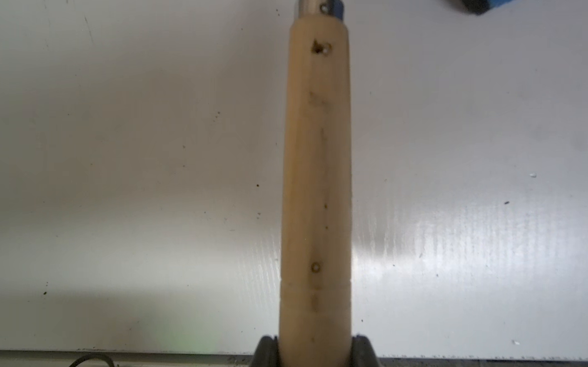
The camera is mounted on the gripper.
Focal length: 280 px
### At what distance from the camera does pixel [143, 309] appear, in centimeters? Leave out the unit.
21.9

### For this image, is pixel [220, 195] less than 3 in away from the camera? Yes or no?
No

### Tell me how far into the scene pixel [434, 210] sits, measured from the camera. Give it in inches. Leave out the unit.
5.9

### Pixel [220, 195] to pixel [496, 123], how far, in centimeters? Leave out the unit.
16.3

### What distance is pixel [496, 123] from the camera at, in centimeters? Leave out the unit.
13.6

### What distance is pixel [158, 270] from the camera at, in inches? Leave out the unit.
8.2

